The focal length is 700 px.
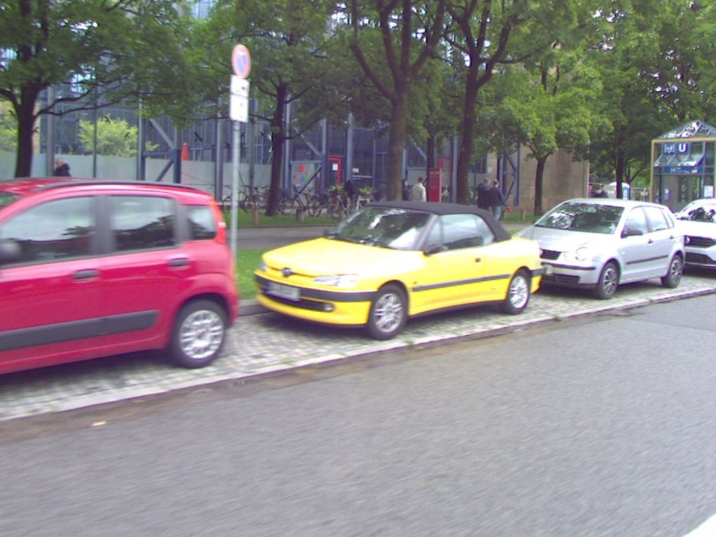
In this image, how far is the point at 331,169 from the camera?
38.4m

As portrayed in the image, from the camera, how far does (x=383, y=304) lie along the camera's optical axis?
7295mm

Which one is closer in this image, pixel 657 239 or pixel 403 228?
pixel 403 228

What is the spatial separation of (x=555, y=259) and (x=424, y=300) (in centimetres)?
375

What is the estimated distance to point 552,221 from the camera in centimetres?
1171

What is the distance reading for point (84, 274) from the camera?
4.98m

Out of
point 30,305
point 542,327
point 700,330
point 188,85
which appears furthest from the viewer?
point 188,85

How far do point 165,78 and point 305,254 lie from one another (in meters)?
11.9

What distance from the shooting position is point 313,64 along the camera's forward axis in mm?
19994

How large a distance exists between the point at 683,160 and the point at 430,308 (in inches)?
924

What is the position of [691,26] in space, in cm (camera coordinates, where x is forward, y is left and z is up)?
(3253, -1512, 1062)

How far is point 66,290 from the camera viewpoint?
16.2ft

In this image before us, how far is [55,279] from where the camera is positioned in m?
4.84

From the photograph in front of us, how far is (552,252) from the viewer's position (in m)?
10.7

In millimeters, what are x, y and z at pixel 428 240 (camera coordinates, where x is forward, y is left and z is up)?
(7799, -764, 307)

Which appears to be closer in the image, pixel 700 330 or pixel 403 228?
pixel 700 330

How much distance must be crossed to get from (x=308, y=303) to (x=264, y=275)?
64cm

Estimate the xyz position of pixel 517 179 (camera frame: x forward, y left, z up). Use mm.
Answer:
(42144, -9378, 5109)

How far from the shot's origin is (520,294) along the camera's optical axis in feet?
30.2

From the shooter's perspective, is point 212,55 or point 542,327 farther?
point 212,55

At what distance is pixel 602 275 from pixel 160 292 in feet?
24.2

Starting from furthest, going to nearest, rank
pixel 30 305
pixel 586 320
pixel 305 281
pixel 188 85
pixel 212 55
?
pixel 212 55, pixel 188 85, pixel 586 320, pixel 305 281, pixel 30 305

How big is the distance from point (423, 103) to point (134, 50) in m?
11.1
